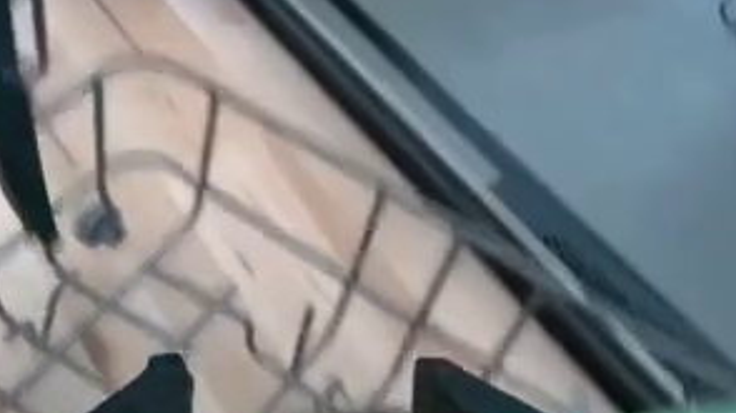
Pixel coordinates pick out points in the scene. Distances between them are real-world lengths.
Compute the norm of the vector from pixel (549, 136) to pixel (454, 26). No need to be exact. 0.4 m
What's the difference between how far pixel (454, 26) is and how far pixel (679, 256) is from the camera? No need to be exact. 0.4 m
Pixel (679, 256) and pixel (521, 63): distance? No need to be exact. 0.6 m
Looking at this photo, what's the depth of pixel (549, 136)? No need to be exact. 1.9 m
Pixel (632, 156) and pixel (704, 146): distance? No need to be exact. 0.2 m
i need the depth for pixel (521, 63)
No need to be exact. 2.1 m
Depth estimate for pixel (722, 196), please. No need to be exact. 1.9 m
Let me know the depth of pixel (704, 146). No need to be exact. 2.0 m
